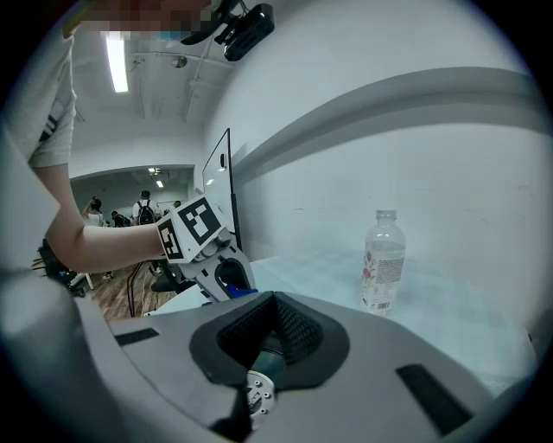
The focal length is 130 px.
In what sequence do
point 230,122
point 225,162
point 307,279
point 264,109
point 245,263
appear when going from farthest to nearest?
point 230,122, point 225,162, point 264,109, point 307,279, point 245,263

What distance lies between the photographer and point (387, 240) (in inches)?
7.71

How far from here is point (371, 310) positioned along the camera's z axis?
0.213 meters

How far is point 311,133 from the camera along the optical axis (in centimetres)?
70.5

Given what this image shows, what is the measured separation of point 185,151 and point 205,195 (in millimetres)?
3095

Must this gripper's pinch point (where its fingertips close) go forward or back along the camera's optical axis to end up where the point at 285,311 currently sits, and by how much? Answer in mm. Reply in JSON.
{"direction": "back", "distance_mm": 19}

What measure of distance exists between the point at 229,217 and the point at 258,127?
2.529 ft

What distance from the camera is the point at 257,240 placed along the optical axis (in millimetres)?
1419

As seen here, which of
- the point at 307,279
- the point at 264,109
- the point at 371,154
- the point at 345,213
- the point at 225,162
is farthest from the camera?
the point at 225,162

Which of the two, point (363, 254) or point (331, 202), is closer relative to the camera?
point (363, 254)

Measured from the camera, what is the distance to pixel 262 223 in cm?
129.4

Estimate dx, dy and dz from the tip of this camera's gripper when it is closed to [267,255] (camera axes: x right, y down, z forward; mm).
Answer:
(-80, 256, 1195)

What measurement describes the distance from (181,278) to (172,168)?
3187 millimetres

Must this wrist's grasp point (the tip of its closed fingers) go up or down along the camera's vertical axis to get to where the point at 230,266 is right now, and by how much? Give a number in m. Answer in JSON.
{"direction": "down", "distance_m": 0.023}

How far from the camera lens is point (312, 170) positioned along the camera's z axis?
2.495 feet

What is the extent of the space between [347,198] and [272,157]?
703 mm

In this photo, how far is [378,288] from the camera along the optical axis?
20.3cm

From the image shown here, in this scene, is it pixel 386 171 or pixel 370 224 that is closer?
pixel 386 171

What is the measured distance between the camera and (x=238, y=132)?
3.677 ft

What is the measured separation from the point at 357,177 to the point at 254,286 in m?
0.663

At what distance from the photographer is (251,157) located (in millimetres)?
1097

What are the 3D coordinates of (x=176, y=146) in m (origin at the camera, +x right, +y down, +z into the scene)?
(-2.057, -1.631, 2.068)

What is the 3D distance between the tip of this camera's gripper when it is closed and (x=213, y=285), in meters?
0.113

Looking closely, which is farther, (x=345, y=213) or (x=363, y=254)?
(x=345, y=213)

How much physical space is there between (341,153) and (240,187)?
1224mm

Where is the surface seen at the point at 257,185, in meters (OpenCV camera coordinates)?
(-0.178, -0.392, 1.246)

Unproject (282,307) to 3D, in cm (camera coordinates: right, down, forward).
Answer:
(0.5, 6.4, 9.2)
